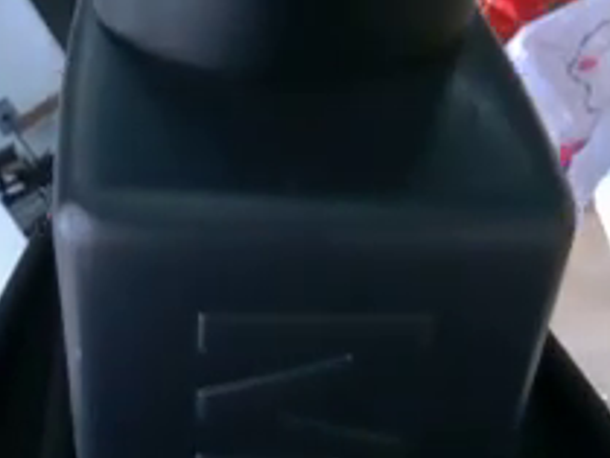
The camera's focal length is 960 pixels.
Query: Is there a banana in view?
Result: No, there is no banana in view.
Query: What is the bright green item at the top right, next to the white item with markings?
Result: It's red, not green.
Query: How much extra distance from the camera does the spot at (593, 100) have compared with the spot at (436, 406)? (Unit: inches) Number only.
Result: 18.6
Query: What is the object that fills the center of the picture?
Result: It is a dark, square-sided container that looks like a bottle.
